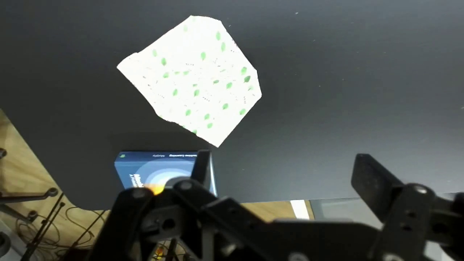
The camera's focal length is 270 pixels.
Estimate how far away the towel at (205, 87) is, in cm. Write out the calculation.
Physical size ≈ 24.4 cm
Opposite edges: (161, 36), (237, 124)
Size in the image = sqrt((237 - 161)^2 + (124 - 36)^2) = 116 px
Distance from the camera = focal length * physical size / size in the image = 270 * 24.4 / 116 = 56.8 cm
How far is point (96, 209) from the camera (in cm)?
82.6
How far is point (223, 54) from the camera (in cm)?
51.9
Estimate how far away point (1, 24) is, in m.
0.520
